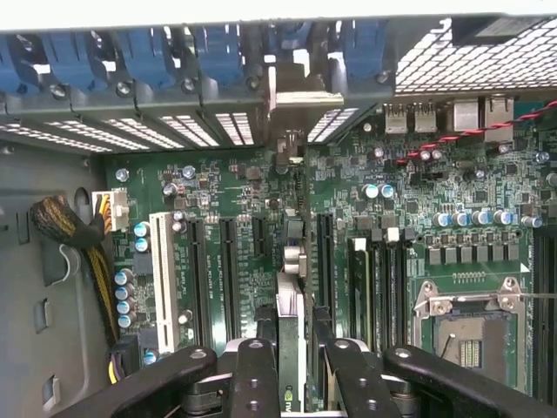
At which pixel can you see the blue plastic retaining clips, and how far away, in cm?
[149,52], 9.1 cm

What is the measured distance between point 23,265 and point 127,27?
131 millimetres

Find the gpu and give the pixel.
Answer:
[291,331]

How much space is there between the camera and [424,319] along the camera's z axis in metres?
0.224

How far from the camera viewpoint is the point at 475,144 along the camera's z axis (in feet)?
0.720

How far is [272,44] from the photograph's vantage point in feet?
0.335

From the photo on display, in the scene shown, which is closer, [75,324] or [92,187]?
[75,324]

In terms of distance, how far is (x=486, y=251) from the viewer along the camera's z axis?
0.719 feet

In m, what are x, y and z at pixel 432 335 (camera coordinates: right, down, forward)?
(0.103, 0.081, 0.225)

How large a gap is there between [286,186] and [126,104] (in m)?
0.125

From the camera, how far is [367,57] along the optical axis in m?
0.096

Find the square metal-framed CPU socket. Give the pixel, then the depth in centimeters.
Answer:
(466, 326), 22.5 centimeters

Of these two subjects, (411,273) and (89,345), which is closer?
(89,345)

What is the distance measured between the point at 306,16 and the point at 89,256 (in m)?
0.184

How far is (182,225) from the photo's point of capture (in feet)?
0.696

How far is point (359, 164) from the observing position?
219 millimetres

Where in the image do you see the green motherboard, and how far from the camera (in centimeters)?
[418,219], 22.2 centimeters

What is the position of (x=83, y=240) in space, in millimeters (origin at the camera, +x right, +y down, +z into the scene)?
(-91, 13, 159)

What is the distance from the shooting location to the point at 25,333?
5.87 inches

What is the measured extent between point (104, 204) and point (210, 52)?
129 mm
